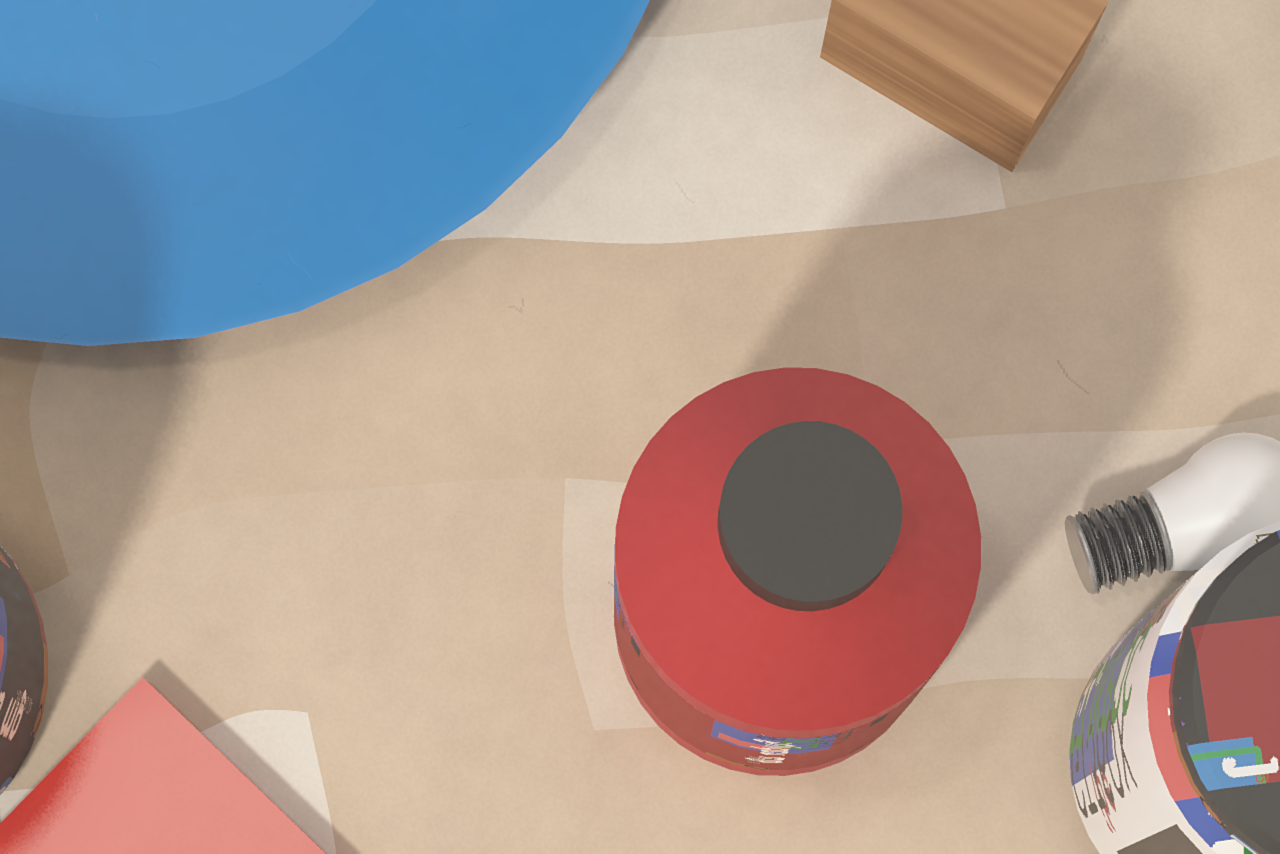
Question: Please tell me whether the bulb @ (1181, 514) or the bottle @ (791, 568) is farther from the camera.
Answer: bulb

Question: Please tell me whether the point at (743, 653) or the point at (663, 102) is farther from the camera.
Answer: point at (663, 102)

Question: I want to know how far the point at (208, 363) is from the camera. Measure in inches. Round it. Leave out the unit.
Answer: 30

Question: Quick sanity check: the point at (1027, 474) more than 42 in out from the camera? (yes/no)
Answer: No

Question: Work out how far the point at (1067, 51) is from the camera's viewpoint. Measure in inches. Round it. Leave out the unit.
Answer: 29

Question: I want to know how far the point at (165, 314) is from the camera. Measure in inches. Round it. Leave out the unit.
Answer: 29

